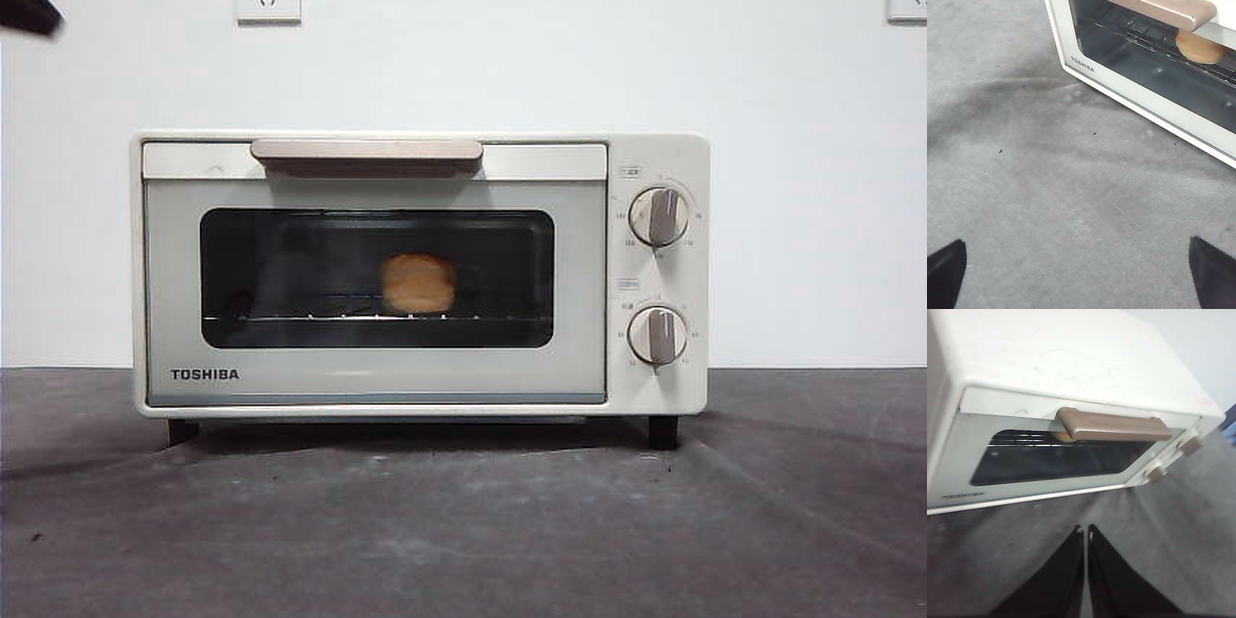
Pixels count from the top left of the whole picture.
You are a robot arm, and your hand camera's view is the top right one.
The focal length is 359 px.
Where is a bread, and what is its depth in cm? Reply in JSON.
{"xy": [1198, 48], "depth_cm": 34.6}
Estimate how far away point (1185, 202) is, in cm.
38.1
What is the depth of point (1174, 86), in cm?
44.4
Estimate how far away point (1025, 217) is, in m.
0.402
